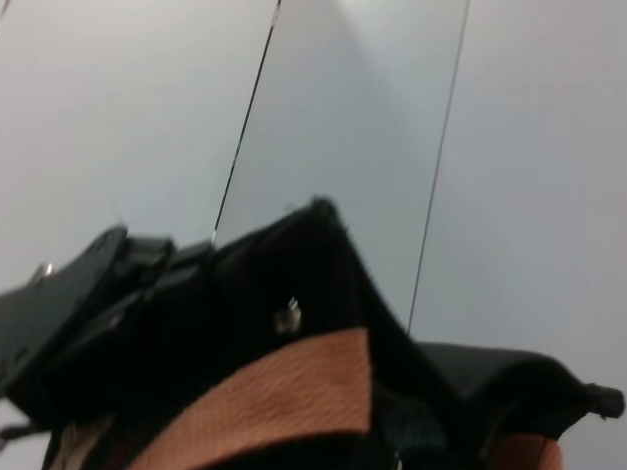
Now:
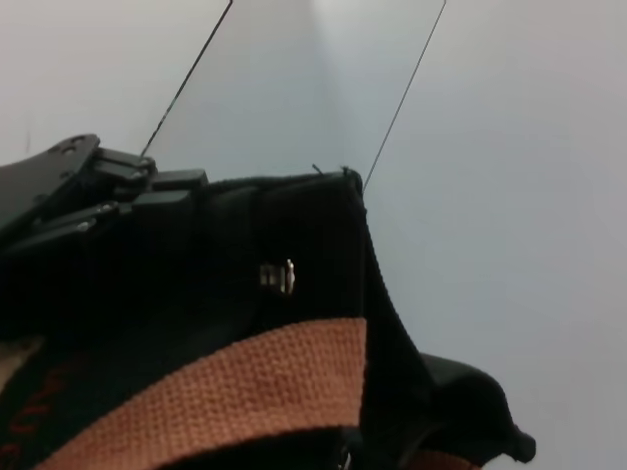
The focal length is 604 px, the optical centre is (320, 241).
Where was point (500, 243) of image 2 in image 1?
[582, 204]
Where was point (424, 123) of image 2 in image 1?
[472, 104]
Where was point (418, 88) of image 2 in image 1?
[457, 71]
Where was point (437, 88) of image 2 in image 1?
[476, 65]
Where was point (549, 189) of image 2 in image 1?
[620, 134]
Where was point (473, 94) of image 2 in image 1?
[515, 60]
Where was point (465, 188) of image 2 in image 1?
[530, 157]
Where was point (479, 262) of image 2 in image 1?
[564, 229]
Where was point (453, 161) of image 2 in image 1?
[511, 133]
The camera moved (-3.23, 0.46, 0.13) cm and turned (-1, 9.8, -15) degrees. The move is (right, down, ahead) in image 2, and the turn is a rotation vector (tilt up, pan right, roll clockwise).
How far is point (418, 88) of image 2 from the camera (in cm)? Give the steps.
In image 1: (457, 71)
Lens distortion: small
With the camera's turn undone = (457, 71) rotated by (1, -9.8, 15) degrees = (392, 92)
Parallax in x = 392 − 418 = -26 px
Pixels from centre = 392 − 320 = 72 px
Depth = (focal length × move right − pixels from centre × move ahead) ÷ parallax = (604 × (-3.23) − 72 × 0.13) ÷ (-26) = (-1950.92 − 9.36) ÷ (-26) = -1960.28 ÷ (-26) = 75.4 cm
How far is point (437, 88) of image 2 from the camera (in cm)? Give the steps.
In image 1: (476, 65)
Lens distortion: small
With the camera's turn undone = (476, 65) rotated by (1, -9.8, 15) degrees = (411, 92)
Parallax in x = 411 − 437 = -26 px
Pixels from centre = 411 − 320 = 91 px
Depth = (focal length × move right − pixels from centre × move ahead) ÷ parallax = (604 × (-3.23) − 91 × 0.13) ÷ (-26) = (-1950.92 − 11.83) ÷ (-26) = -1962.75 ÷ (-26) = 75.5 cm
